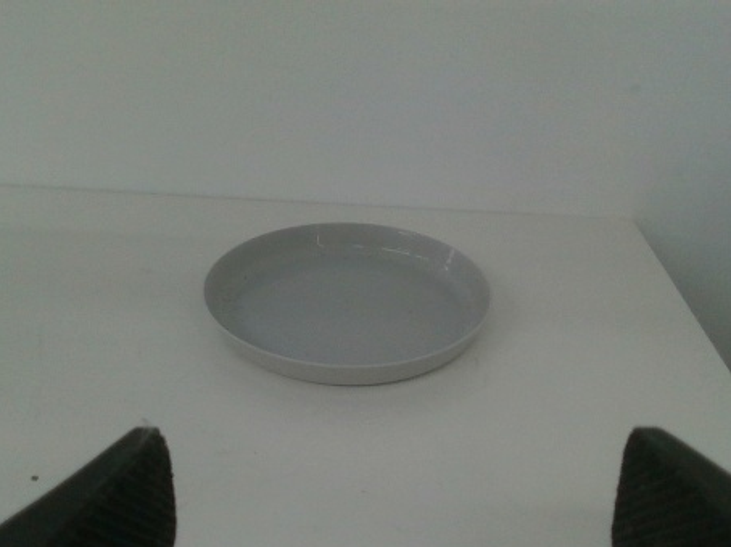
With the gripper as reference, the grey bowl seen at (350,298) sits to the left.
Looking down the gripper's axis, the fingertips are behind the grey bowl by 0.353 m.
